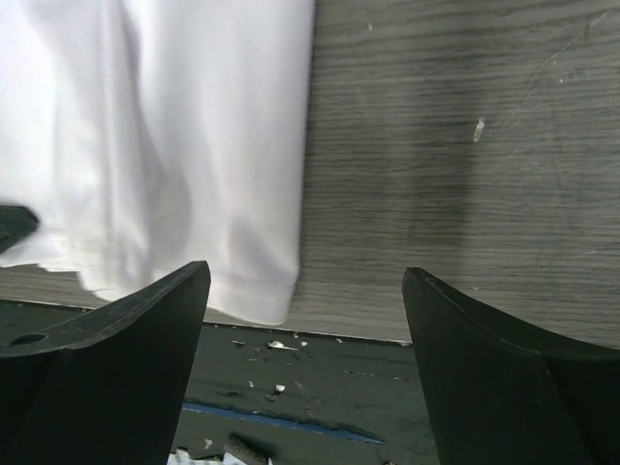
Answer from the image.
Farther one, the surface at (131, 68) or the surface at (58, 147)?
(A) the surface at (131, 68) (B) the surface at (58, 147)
B
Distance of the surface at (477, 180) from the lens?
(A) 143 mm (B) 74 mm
A
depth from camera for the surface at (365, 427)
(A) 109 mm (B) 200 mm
B
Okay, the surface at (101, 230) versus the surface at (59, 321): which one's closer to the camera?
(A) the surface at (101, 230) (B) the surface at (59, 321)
A
